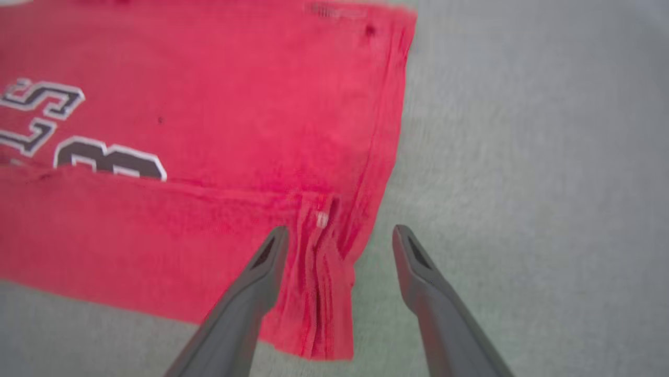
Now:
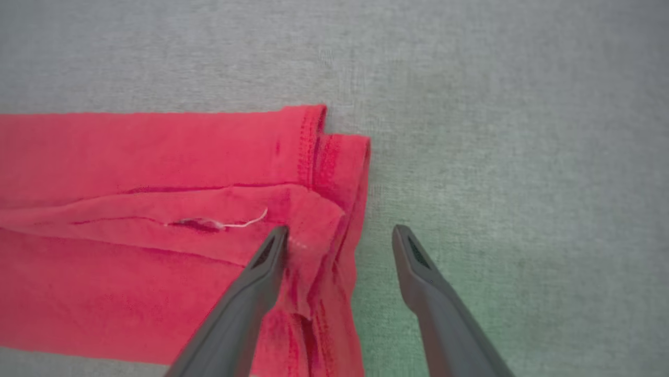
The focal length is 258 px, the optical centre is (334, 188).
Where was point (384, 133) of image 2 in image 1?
[399, 159]
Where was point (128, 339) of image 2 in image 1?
[160, 289]
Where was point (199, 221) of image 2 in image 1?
[244, 200]
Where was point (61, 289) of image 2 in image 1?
[102, 238]
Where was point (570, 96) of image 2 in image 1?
[539, 157]
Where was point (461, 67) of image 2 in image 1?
[464, 119]
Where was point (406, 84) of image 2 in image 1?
[422, 124]
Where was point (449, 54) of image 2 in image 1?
[457, 107]
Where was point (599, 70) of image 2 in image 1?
[563, 142]
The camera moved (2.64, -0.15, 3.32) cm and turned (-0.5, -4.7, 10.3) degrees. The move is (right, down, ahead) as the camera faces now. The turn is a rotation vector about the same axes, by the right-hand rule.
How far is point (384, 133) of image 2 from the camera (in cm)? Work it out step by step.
Same point in image 1: (399, 159)
Lens distortion: small
Corrected for the turn = (399, 159) rotated by (0.5, 4.7, -10.3) degrees = (415, 143)
Disparity in x = 415 − 384 = 31 px
Pixels from centre = 415 − 334 = 81 px
Depth = (focal length × move right − pixels from centre × move ahead) / disparity = (258 × 2.64 − 81 × 3.32) / 31 = (681.12 − 268.92) / 31 = 412.2 / 31 = 13.3 cm
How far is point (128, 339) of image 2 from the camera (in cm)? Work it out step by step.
Same point in image 1: (160, 289)
Lens distortion: too large to triangulate
Estimated depth ≈ 12.8 cm
